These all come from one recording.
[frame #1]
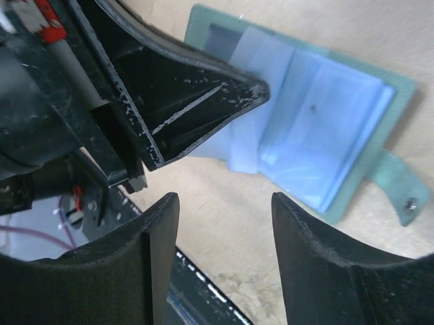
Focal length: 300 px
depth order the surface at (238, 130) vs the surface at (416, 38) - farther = The surface at (238, 130)
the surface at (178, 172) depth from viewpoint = 0.310 meters
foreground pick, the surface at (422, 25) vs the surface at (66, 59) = The surface at (66, 59)
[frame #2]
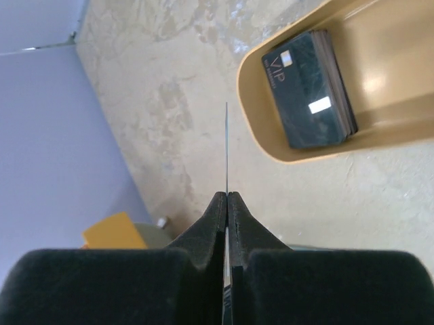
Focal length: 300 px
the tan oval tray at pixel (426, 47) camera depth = 0.178 meters
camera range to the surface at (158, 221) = 0.735 meters
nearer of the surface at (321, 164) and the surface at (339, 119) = The surface at (339, 119)
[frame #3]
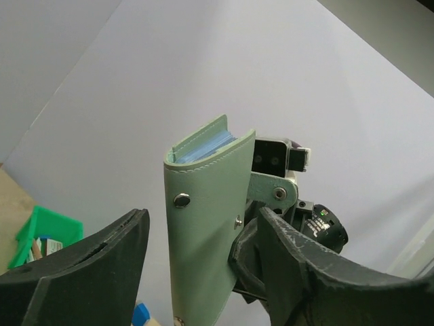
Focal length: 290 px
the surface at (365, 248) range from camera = 0.758 meters
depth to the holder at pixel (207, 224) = 0.131 meters
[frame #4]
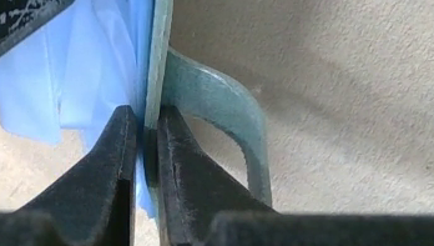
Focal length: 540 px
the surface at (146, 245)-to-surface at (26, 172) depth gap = 0.149 meters
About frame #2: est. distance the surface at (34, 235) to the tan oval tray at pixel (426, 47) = 0.790 meters
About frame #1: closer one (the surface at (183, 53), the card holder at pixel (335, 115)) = The surface at (183, 53)
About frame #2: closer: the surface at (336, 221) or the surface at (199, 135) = The surface at (336, 221)
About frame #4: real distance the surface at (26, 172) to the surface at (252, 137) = 0.153 meters
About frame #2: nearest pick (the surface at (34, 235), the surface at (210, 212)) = The surface at (210, 212)
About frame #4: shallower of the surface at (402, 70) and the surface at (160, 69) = The surface at (160, 69)
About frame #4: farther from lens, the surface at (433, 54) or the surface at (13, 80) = The surface at (13, 80)
